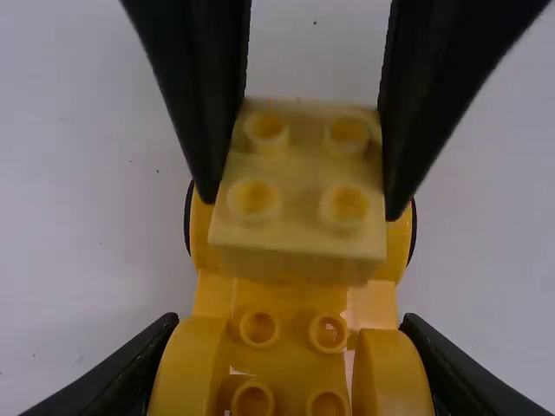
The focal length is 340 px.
distance gripper fingertips→the orange chassis seen at (293, 345) in m? Digits only.
0.014

